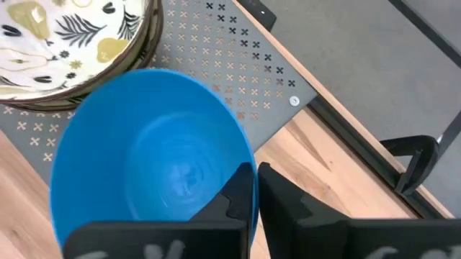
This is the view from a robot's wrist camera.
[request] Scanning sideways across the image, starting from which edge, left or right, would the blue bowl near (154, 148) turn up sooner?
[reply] left
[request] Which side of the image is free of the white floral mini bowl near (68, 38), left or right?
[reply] right
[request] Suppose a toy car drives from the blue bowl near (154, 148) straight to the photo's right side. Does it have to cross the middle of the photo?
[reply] yes
